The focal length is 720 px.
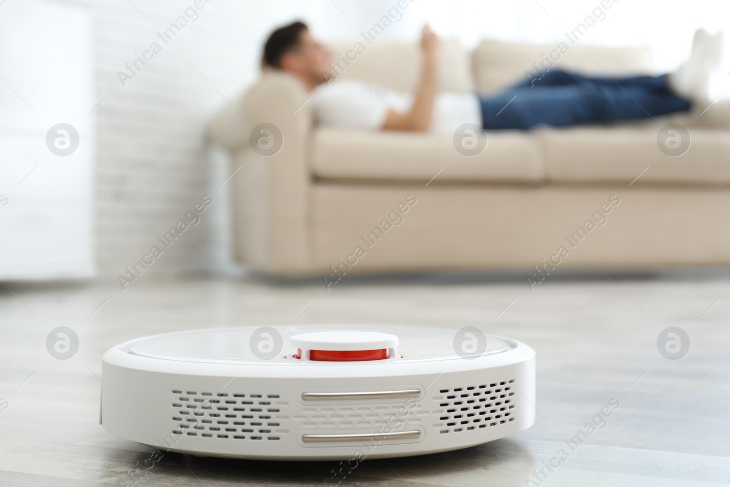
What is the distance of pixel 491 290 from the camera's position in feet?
7.51

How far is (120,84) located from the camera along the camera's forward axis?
2861 millimetres

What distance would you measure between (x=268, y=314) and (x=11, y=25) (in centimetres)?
135

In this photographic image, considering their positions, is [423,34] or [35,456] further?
[423,34]

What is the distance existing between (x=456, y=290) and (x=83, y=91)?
1.43 m

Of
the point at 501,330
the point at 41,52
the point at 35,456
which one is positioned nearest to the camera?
the point at 35,456

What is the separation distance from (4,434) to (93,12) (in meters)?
2.44

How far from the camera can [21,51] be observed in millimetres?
2287

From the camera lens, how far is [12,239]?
7.40ft

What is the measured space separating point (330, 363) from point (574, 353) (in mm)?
676

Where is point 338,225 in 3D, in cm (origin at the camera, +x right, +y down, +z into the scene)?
(-9, -6, 237)

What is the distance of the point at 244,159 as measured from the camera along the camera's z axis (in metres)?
2.69

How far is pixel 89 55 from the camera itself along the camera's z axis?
2.49 m

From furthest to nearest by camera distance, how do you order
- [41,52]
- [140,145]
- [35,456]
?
[140,145] > [41,52] > [35,456]

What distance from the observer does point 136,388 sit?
530mm

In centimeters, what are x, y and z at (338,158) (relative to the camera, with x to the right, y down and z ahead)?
(-8, -27, 234)

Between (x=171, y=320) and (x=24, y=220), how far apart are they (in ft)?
3.36

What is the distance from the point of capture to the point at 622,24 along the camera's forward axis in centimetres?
359

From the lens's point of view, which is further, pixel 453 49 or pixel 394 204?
pixel 453 49

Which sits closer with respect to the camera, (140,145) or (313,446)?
(313,446)

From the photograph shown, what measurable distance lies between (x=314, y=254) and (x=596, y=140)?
3.39 ft

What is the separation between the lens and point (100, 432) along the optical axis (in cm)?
65

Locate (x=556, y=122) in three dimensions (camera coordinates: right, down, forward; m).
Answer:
(0.72, -0.45, 2.71)
